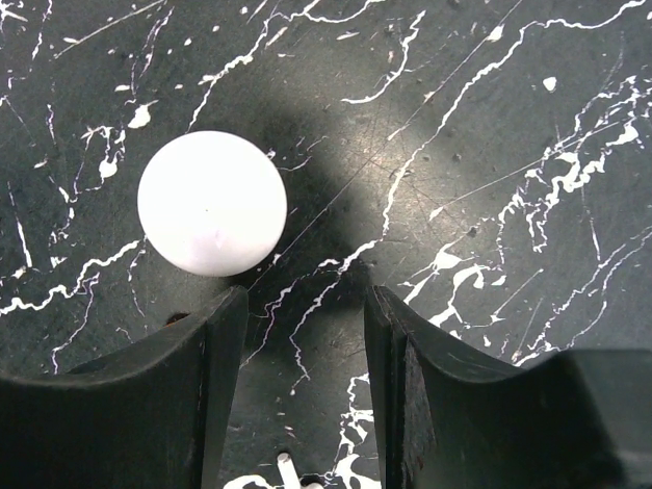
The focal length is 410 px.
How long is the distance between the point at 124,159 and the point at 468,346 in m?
0.130

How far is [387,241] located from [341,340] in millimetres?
45

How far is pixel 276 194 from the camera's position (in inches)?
5.41

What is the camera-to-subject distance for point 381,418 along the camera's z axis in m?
0.113

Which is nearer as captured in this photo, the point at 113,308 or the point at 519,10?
the point at 519,10

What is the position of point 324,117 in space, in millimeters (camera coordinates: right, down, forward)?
(0, -45, 146)

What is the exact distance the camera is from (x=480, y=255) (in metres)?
0.161

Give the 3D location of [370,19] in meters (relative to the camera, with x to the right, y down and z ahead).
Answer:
(0.015, -0.077, 0.139)

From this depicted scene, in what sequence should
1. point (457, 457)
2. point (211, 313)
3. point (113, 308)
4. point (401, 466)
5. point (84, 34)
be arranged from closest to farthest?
point (457, 457), point (401, 466), point (211, 313), point (84, 34), point (113, 308)

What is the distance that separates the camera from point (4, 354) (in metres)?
0.163

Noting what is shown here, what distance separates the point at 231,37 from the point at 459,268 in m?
0.119

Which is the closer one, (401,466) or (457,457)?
(457,457)

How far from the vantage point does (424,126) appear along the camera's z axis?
0.148 metres

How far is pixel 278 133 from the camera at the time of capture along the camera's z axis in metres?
0.147

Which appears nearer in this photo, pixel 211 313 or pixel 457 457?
pixel 457 457

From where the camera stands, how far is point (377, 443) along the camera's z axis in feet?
0.392

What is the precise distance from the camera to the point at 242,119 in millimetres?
145

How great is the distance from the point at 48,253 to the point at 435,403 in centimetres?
15.4

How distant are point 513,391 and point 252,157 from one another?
0.360ft

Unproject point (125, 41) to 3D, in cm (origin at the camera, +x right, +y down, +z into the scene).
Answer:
(-6.8, -6.9, 13.8)

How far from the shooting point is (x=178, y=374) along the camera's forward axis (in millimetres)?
75

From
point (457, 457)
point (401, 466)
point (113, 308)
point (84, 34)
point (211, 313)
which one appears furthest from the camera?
point (113, 308)

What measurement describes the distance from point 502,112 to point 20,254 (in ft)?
0.615
